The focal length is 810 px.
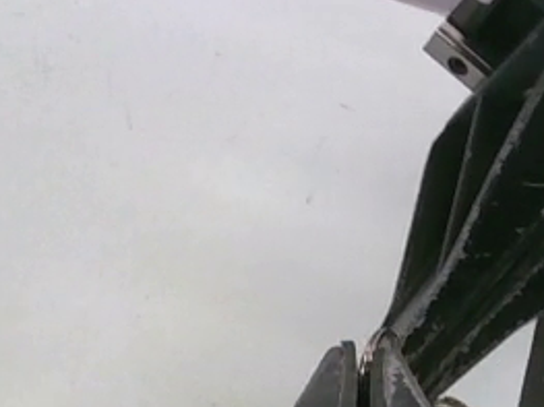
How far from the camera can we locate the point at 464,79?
0.21 metres

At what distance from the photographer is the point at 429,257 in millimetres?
187

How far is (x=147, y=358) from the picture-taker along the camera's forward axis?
0.45 metres

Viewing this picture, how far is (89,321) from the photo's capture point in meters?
0.46

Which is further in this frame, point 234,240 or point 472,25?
point 234,240

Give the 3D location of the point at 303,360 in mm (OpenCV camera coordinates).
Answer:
(18, 89, 452)

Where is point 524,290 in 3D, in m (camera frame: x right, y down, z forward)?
(0.050, 0.017, 0.154)

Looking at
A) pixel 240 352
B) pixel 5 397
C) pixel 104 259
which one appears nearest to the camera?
pixel 5 397

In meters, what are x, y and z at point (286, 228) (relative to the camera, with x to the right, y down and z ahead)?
(0.010, 0.016, 0.523)

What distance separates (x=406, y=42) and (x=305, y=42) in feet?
0.29

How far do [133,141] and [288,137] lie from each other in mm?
107

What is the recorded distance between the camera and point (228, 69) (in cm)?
63.6

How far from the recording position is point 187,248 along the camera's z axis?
504mm

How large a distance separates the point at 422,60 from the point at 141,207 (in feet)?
0.91

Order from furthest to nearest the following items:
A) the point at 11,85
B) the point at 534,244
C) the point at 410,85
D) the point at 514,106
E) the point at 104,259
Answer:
the point at 410,85 → the point at 11,85 → the point at 104,259 → the point at 514,106 → the point at 534,244

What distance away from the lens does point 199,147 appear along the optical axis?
569 millimetres

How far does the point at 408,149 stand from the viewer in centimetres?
58.7

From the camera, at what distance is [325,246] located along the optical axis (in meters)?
0.51

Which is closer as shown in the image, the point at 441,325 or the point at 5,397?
the point at 441,325

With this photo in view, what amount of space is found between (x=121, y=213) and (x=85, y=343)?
0.327ft

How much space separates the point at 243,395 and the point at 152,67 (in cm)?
29.2

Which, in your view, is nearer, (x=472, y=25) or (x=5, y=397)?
(x=472, y=25)

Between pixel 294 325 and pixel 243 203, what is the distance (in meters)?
0.10
